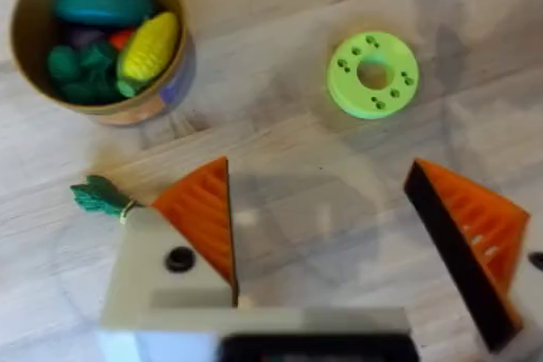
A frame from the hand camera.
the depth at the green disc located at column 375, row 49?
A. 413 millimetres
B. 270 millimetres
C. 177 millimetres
A
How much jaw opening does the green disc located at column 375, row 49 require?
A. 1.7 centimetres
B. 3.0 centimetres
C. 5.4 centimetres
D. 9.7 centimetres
D
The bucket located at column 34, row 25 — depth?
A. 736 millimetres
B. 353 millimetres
B
